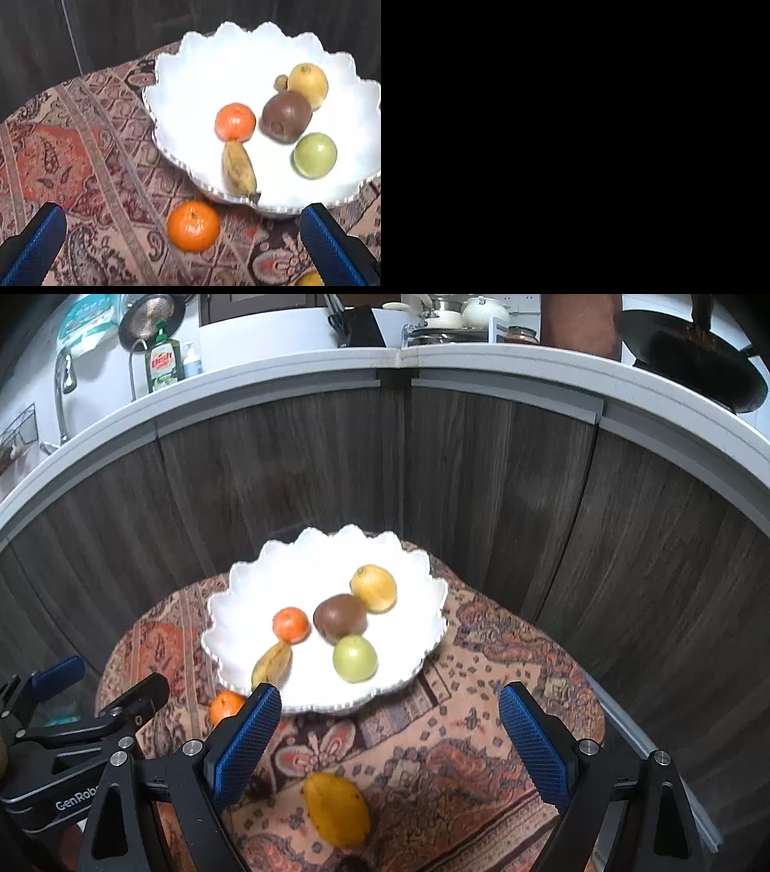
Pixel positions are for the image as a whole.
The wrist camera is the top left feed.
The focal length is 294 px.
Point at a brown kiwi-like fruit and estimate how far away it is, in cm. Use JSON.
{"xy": [285, 115], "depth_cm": 30.6}
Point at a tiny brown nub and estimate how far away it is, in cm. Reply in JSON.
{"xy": [279, 81], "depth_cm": 38.3}
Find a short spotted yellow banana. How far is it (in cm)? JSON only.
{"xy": [238, 168], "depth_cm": 25.4}
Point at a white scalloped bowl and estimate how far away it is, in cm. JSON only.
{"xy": [210, 66], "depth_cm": 38.5}
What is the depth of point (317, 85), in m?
0.328
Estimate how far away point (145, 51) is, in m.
0.522
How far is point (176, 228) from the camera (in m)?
0.244
